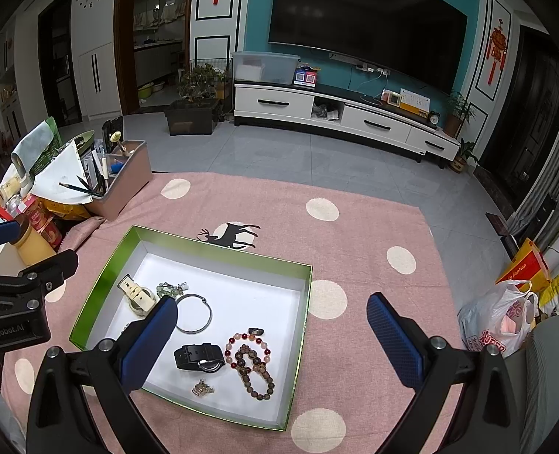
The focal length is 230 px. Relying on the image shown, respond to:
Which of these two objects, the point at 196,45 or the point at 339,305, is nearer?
the point at 339,305

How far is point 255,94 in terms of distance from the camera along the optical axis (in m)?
1.494

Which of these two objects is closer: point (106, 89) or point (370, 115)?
point (370, 115)

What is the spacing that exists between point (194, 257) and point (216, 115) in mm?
1647

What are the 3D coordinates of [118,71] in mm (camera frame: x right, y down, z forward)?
(-1687, -1663, 1514)

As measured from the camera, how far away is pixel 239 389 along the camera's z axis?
22.9 cm

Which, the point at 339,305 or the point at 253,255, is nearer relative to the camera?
the point at 253,255

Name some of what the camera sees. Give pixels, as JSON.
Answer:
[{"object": "reddish bead bracelets", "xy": [251, 360]}]

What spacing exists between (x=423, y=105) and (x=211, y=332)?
2.300 meters

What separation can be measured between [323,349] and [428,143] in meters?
2.023

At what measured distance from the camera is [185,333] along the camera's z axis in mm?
270

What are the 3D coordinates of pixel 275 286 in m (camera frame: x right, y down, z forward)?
(-0.006, 0.091, 0.338)

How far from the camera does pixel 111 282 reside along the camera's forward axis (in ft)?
0.838

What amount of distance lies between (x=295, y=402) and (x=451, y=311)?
1.112ft

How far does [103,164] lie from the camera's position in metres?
0.352

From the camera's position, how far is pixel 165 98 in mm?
2301

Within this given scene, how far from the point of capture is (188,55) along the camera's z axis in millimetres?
1467

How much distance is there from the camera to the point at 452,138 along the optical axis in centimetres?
158.0
